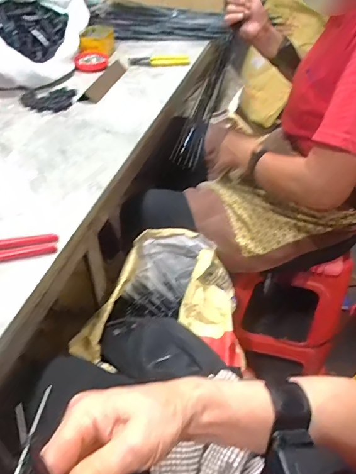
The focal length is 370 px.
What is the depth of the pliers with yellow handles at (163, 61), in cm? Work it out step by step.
Endpoints: (128, 62), (190, 59)
Actual size ≈ 16.8 cm
Size in the image = √((190 − 128)² + (62 − 59)²) = 62 px
Distance = focal length × actual size / size in the image = 370 × 16.8 / 62 = 100.3 cm
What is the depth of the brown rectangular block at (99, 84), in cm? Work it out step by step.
Endpoints: (119, 59), (80, 100)
Actual size ≈ 13.8 cm
Size in the image = √((119 − 80)² + (100 − 59)²) = 57 px
Distance = focal length × actual size / size in the image = 370 × 13.8 / 57 = 89.6 cm
